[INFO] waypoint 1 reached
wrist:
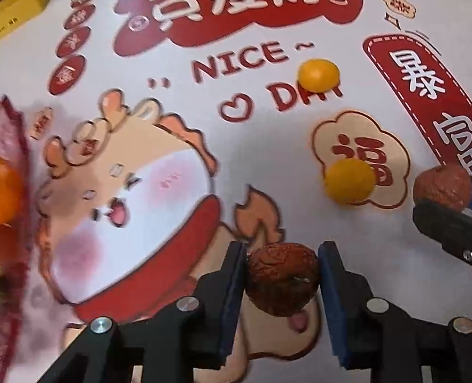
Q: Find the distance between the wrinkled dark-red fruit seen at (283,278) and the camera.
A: 10.5 centimeters
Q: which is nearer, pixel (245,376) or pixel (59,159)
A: pixel (245,376)
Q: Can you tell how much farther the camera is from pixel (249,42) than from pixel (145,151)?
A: 3.7 centimeters
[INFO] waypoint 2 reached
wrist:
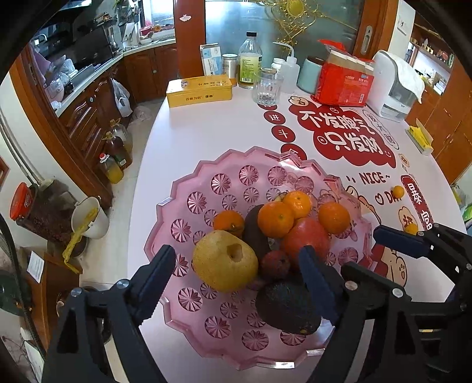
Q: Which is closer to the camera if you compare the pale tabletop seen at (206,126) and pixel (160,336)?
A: pixel (160,336)
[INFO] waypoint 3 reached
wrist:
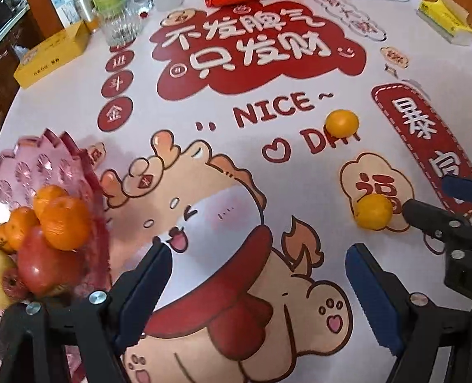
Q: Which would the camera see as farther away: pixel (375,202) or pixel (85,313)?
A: pixel (375,202)
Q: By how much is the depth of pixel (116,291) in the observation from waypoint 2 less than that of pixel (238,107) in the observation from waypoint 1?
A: 17.6 centimeters
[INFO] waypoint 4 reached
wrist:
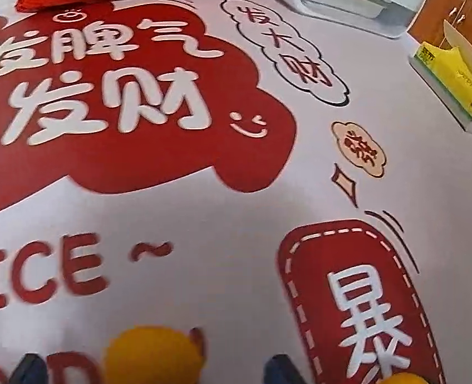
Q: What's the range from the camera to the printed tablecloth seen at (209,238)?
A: 17.1 centimeters
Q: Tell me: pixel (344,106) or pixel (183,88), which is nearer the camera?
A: pixel (183,88)
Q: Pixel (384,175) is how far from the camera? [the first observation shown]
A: 20.6 centimeters
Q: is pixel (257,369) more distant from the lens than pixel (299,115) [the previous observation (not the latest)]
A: no
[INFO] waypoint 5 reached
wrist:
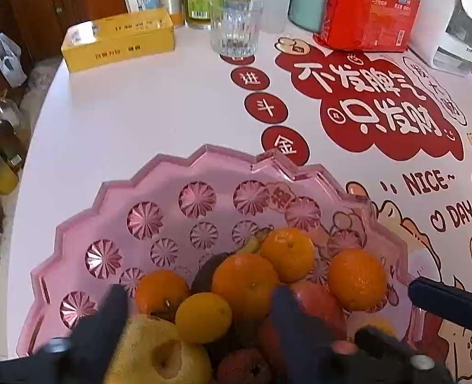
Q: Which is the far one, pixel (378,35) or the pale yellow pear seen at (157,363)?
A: pixel (378,35)
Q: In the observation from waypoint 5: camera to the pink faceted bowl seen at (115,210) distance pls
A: 19.3 centimeters
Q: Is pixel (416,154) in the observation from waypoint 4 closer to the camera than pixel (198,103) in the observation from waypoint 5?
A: yes
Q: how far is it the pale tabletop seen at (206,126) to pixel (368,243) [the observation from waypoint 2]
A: 38.6 centimeters
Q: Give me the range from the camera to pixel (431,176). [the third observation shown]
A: 22.2 centimeters
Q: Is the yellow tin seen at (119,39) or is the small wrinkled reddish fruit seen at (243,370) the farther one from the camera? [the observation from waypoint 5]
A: the yellow tin
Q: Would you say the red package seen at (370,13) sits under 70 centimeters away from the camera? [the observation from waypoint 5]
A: yes
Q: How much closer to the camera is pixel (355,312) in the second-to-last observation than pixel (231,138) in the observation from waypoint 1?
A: 5.8 centimeters
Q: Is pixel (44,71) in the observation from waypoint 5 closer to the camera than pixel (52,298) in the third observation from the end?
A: no
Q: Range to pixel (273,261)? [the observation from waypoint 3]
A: 20.6 centimeters
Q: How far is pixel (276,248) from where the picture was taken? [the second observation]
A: 21.6 centimeters
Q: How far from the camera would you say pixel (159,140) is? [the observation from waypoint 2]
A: 36.4 centimeters
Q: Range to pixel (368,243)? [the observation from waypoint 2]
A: 18.3 centimeters
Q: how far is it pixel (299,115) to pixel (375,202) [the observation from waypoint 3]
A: 13.2 centimeters
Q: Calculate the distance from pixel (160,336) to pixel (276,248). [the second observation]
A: 19.7 centimeters
